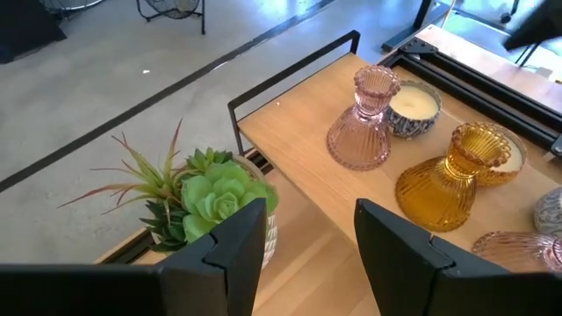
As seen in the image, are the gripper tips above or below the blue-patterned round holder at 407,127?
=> In the image, the gripper tips are below the blue-patterned round holder at 407,127.
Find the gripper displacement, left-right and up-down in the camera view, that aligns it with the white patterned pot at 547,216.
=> The gripper is lined up with the white patterned pot at 547,216 once it moves 0.216 m right and 0.072 m down.
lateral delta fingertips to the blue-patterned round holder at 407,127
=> The off-center distance of the blue-patterned round holder from the gripper centerline is 0.119 m right.
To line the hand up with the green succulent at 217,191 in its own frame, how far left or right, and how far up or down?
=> To center the green succulent at 217,191 on the tool axis, the gripper moves 0.075 m left and 0.067 m down.
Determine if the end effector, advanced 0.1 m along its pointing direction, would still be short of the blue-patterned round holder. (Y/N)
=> Y
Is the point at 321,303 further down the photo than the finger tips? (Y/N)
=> Y.
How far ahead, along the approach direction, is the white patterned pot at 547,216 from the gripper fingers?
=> Along the tool axis, the white patterned pot at 547,216 sits beyond the tool tip by 0.115 m.
